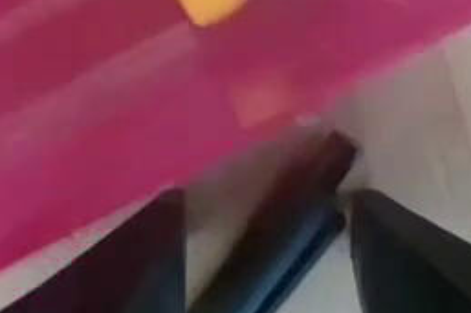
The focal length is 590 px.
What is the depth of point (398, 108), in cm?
9.9
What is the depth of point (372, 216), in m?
0.090
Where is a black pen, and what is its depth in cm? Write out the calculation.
Location: (264, 249)
Edge pixels: (227, 259), (285, 297)
Span in the image = √((285 − 227)² + (297 − 259)²) = 69 px
True span ≈ 1.3 cm
Distance from the camera = focal length × true span ÷ span in the image = 590 × 1.3 ÷ 69 = 11.1 cm
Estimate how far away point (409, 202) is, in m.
0.103
